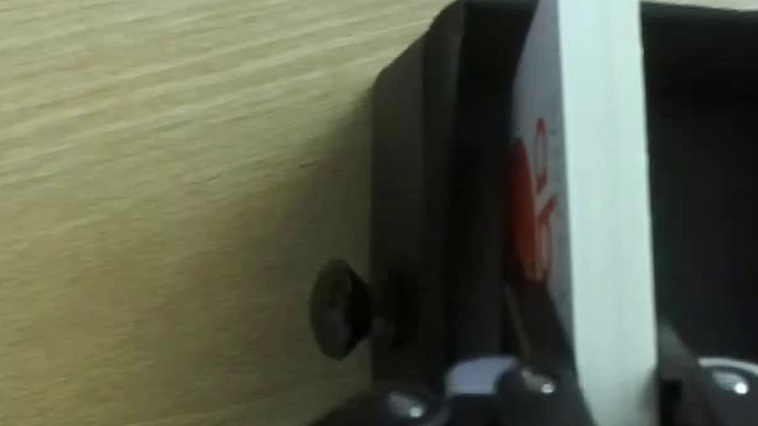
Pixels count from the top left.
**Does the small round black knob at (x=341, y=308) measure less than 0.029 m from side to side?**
Yes.

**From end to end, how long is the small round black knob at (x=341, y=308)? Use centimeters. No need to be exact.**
2 cm.

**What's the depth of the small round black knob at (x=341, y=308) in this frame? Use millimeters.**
212 mm.

